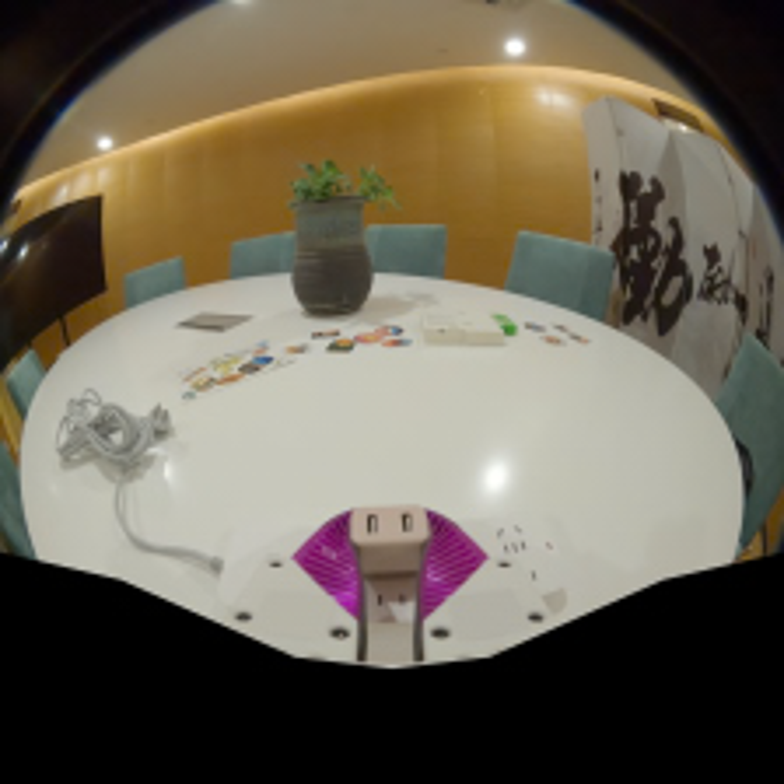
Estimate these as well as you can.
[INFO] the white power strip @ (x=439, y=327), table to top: 30 mm.
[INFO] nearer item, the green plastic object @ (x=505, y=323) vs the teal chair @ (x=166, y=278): The green plastic object.
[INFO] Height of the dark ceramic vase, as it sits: 261 mm.
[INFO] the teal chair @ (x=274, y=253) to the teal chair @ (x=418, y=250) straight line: 811 mm.
